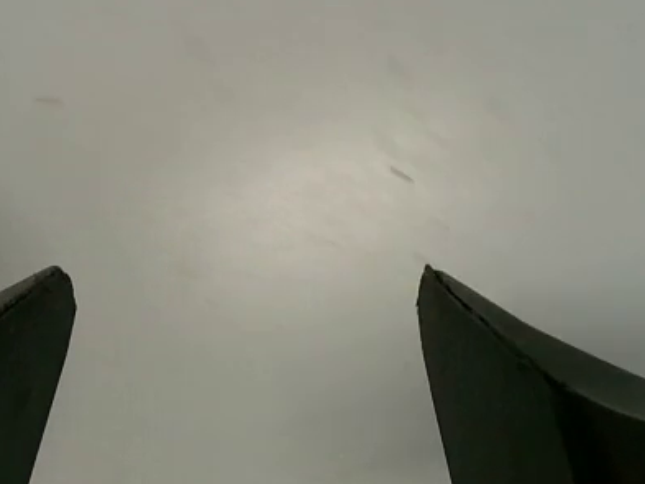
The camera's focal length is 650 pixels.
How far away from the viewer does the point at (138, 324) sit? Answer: 15.8 inches
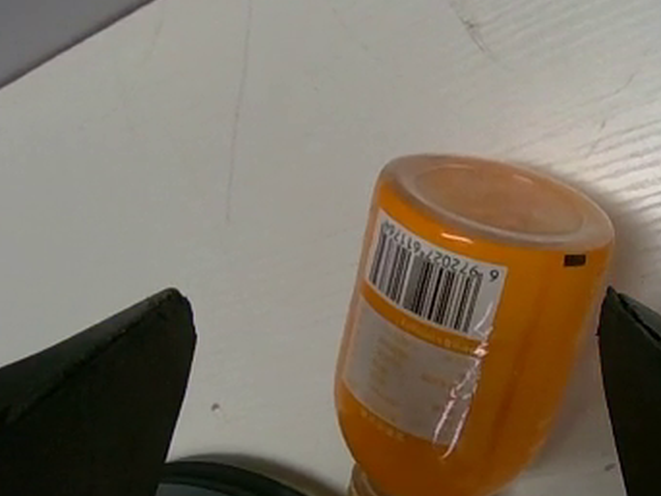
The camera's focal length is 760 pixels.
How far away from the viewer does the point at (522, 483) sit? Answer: 9.3 inches
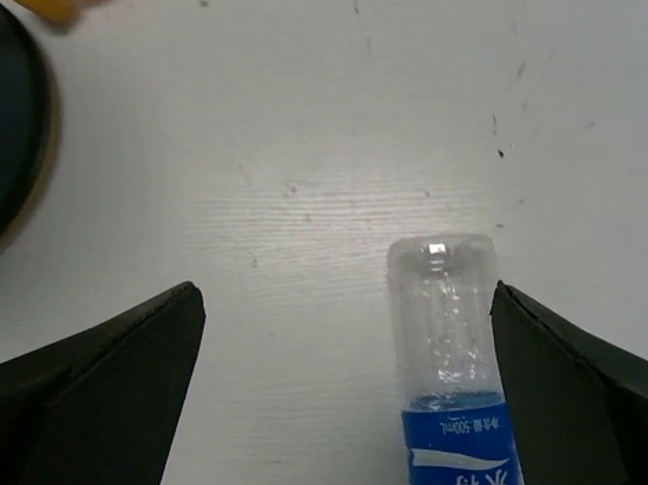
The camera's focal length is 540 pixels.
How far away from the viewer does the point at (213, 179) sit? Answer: 15.0 inches
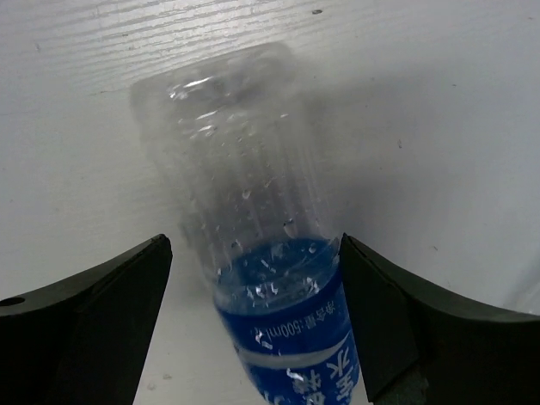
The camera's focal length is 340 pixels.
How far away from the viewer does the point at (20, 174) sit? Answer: 6.8 inches
